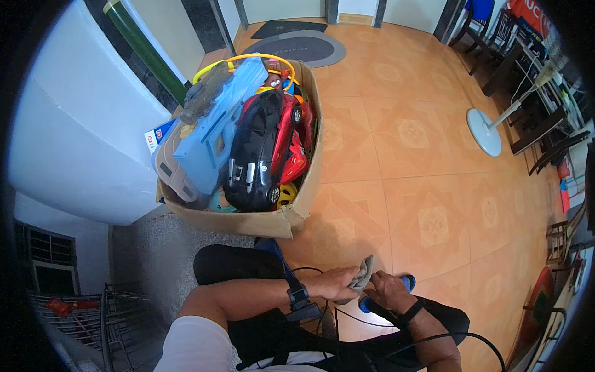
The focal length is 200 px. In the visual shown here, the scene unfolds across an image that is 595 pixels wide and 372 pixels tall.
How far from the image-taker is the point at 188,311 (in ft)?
0.742

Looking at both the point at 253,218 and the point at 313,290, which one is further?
the point at 253,218

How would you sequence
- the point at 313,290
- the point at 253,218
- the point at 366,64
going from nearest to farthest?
the point at 313,290 < the point at 253,218 < the point at 366,64

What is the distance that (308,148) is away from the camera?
47.8 cm

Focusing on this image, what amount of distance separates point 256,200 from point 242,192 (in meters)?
0.039

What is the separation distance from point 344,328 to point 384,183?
67.3cm

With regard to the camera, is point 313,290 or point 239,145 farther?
point 239,145

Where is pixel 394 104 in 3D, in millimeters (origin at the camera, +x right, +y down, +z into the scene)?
(530, -452, 912)

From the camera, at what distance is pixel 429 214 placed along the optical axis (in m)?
0.757

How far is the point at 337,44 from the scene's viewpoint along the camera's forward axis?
43.65 inches

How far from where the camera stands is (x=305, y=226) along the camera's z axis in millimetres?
780

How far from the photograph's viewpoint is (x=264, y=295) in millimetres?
301

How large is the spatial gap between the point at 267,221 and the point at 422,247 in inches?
28.78

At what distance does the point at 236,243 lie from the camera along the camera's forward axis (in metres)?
0.780

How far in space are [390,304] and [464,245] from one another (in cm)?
72.7

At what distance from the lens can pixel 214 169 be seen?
0.403 metres

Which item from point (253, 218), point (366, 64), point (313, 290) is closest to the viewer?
point (313, 290)

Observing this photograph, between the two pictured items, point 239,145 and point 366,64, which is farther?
point 366,64

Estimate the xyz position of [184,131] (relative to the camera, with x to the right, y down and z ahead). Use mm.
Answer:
(-269, -128, 394)

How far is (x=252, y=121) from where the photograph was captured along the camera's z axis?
0.446m

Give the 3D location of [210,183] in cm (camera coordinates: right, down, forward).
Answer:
(-19.0, -0.5, 39.6)

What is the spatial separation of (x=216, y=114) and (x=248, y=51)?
109.9cm

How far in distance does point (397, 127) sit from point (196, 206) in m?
0.953
